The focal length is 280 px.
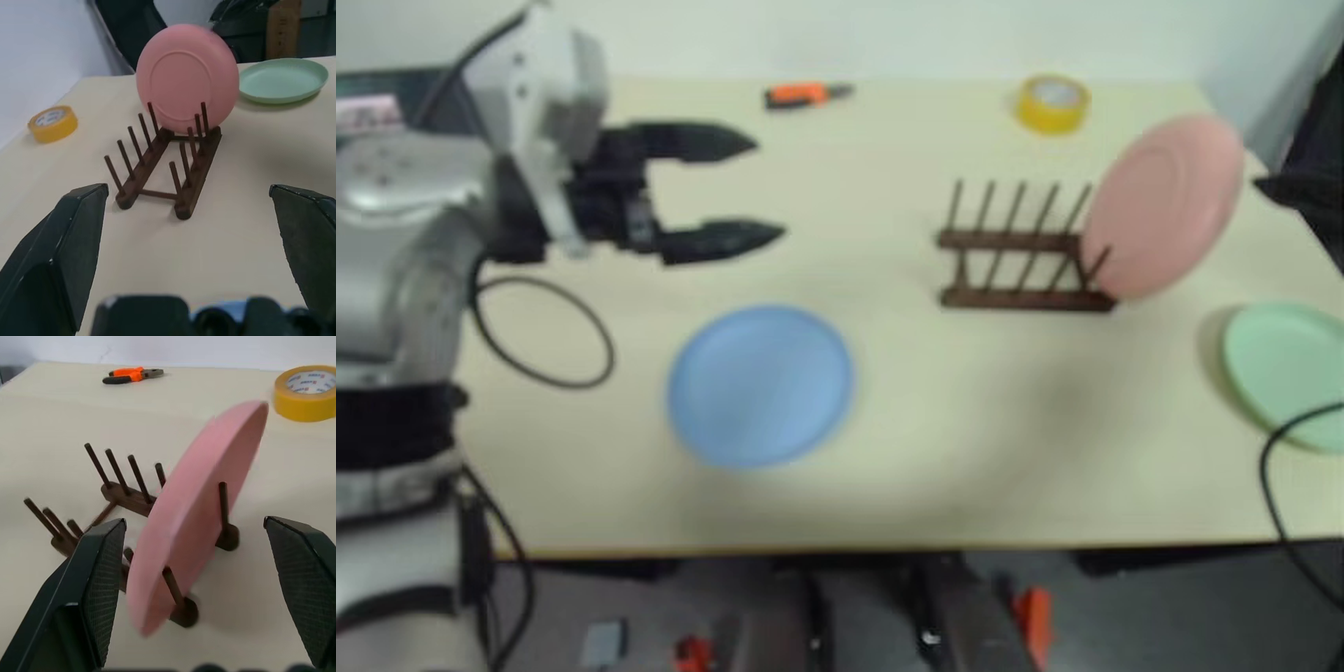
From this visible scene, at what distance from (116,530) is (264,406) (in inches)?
5.86

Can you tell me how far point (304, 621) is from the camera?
7.8 cm

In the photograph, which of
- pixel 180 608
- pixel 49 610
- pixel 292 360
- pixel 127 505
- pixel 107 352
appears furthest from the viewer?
pixel 107 352

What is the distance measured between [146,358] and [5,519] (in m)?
0.48

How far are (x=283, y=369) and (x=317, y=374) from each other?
0.09 meters

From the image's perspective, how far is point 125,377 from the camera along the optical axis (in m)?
0.62

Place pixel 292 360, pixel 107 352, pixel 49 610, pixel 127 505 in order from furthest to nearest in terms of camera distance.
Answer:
pixel 107 352
pixel 292 360
pixel 127 505
pixel 49 610

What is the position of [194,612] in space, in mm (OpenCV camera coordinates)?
(25, 102, 259)

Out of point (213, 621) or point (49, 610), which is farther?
point (213, 621)

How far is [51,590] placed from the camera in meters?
0.06

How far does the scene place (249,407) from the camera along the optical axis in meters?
0.16

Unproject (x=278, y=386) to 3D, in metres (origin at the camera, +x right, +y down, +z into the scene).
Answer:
(0.179, -0.190, 0.443)

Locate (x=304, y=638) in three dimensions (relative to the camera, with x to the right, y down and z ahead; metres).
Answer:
(0.039, 0.038, 0.077)

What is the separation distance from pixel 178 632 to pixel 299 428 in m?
0.34

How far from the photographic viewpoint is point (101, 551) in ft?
0.24

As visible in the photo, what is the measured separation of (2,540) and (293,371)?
20.74 inches

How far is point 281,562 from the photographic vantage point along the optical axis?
0.308 feet

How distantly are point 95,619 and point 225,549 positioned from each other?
0.809 ft

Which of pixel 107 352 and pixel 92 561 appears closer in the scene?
pixel 92 561

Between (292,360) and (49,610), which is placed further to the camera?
(292,360)

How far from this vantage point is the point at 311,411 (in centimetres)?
41.4

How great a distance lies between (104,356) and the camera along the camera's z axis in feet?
2.34

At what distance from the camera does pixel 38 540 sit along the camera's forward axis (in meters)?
0.38
